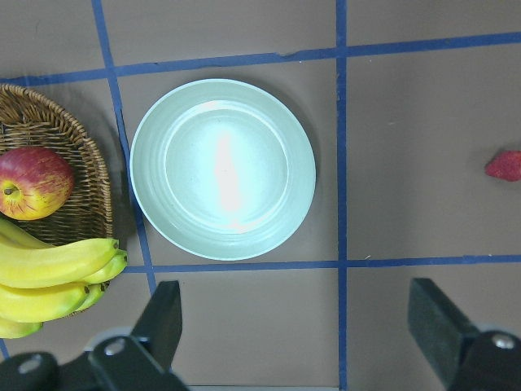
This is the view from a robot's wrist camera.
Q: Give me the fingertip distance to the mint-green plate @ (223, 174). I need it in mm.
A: 270 mm
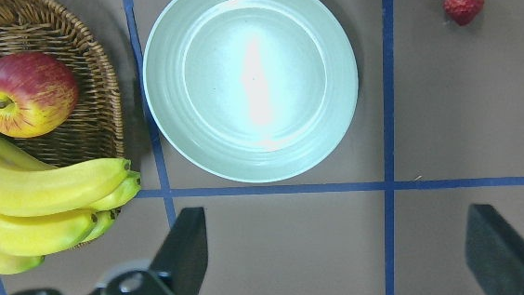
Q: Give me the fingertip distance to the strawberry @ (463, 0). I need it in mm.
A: 265 mm
